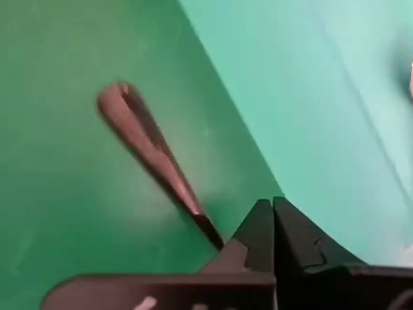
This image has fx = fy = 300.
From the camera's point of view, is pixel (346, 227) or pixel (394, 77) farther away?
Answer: Pixel (394, 77)
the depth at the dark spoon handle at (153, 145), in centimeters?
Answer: 12 cm
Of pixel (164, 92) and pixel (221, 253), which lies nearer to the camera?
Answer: Pixel (221, 253)
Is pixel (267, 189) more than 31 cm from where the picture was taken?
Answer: No
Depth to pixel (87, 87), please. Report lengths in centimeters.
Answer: 12 cm
